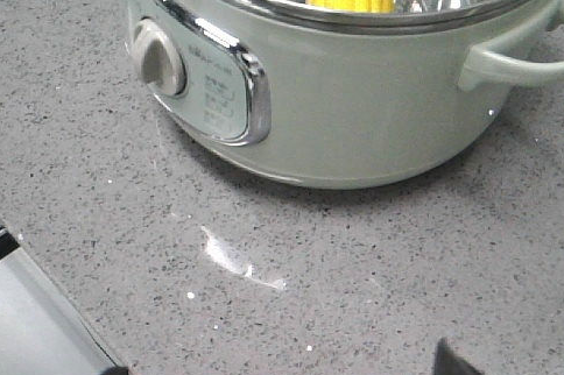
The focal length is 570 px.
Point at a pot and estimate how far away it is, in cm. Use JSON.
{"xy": [312, 97], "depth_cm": 27.4}
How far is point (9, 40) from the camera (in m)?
0.413
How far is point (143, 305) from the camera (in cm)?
31.9
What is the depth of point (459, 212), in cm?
36.2
